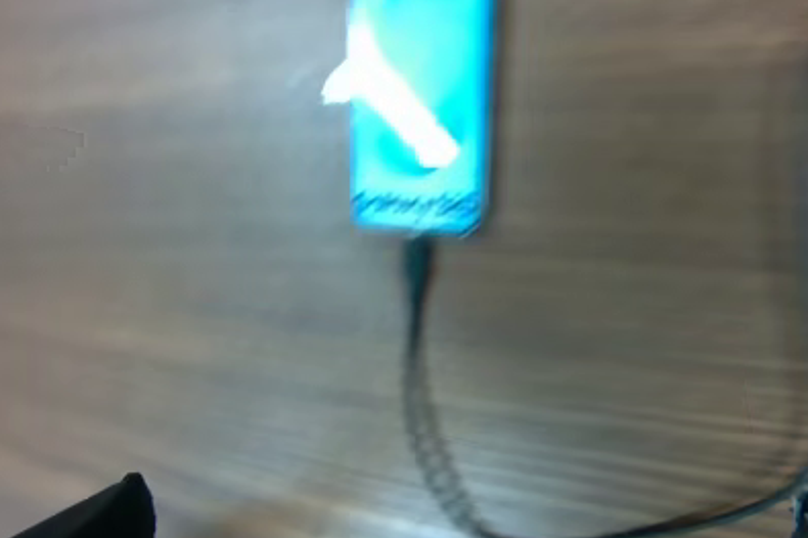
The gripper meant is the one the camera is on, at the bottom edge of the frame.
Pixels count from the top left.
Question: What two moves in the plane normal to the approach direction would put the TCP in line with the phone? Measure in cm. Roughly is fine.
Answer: 3 centimetres to the left and 3 centimetres up to line up with the phone.

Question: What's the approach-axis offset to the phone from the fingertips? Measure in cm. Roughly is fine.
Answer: It's 24 centimetres.

